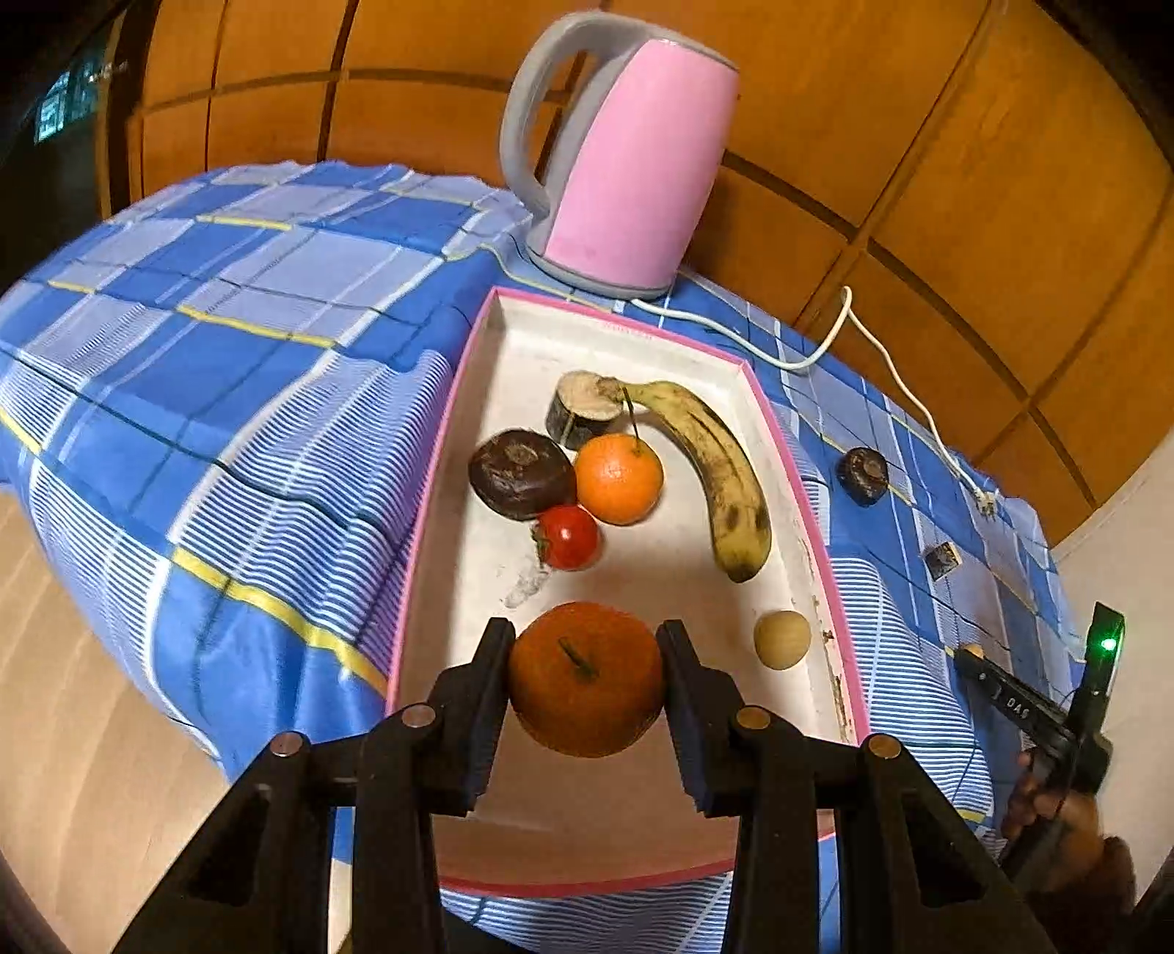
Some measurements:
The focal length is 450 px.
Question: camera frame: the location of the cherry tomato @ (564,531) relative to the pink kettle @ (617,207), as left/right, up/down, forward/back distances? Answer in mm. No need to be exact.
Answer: 33 millimeters left, 239 millimeters down, 118 millimeters back

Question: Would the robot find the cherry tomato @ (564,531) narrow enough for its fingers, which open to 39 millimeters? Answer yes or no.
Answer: yes

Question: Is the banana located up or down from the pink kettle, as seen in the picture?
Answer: down

